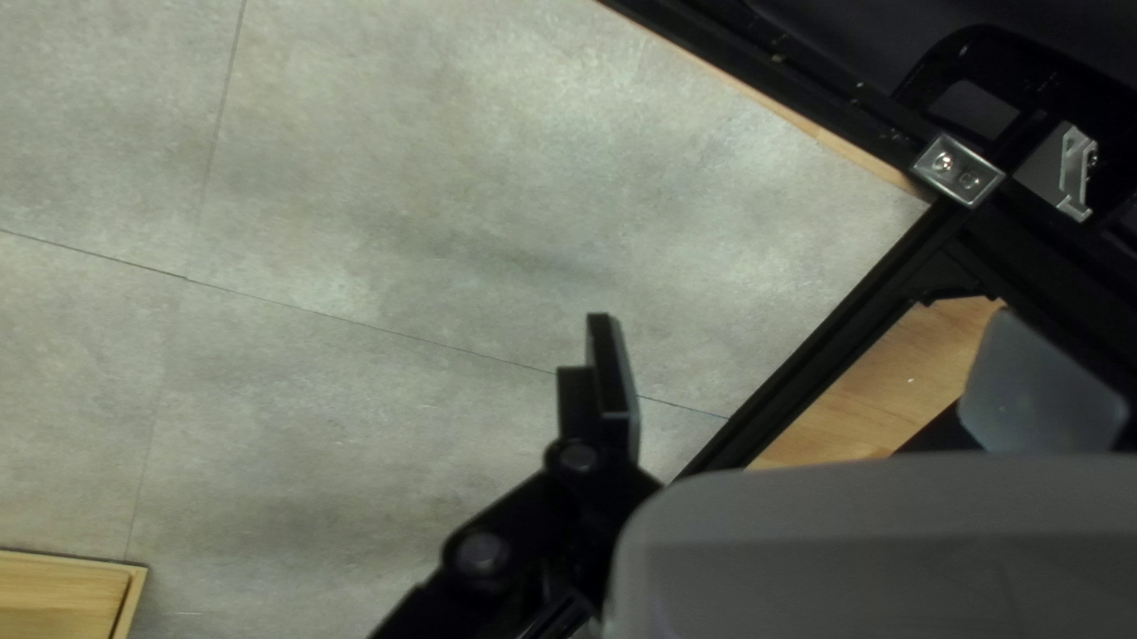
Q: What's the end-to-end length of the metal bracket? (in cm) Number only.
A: 3.3
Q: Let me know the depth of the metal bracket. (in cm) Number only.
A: 28.6
